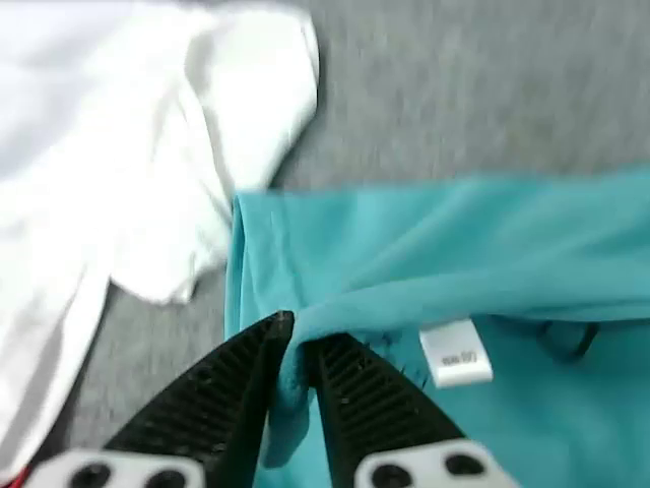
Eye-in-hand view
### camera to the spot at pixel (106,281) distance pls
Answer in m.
0.207 m.

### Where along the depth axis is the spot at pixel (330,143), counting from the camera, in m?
0.217 m.

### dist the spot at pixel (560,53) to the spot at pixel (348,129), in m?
0.108 m.

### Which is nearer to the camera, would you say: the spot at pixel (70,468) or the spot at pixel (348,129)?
The spot at pixel (70,468).

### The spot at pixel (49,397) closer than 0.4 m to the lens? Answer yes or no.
Yes.

